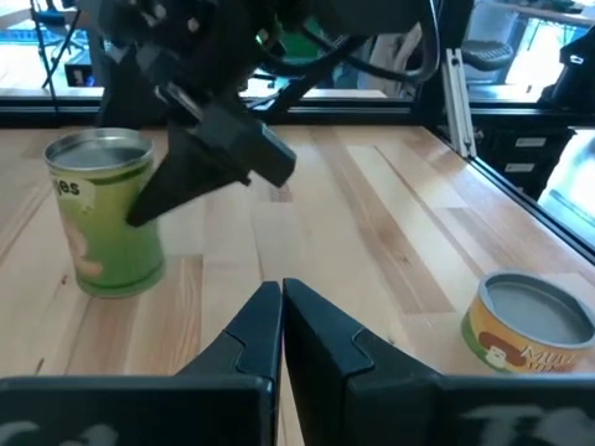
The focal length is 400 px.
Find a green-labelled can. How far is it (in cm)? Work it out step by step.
Location: (109, 217)
Opposite edges: (92, 129), (135, 291)
Apparent span = sqrt((135 - 92)^2 + (291 - 129)^2) = 168 px
Physical span ≈ 11.2 cm
Depth = focal length * physical span / apparent span = 400 * 11.2 / 168 = 26.7 cm
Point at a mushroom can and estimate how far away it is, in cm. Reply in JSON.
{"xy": [529, 325], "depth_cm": 23.3}
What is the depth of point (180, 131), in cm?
21.8
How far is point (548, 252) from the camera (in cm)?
33.7
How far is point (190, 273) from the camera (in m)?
0.305
